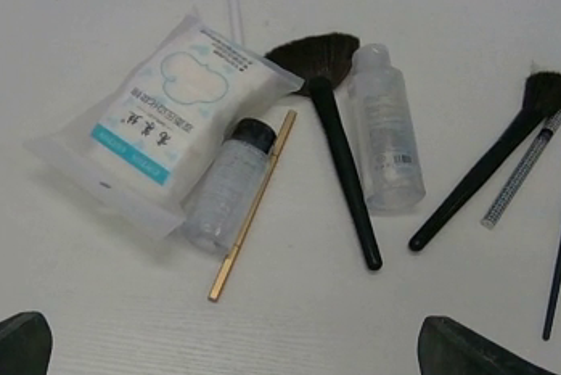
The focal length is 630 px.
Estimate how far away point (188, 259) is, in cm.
41.5
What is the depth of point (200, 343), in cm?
39.8
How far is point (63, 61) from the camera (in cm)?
45.7
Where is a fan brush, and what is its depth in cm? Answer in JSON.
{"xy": [336, 148], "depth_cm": 43.7}
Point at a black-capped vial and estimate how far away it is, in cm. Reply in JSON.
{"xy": [229, 189], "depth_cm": 40.0}
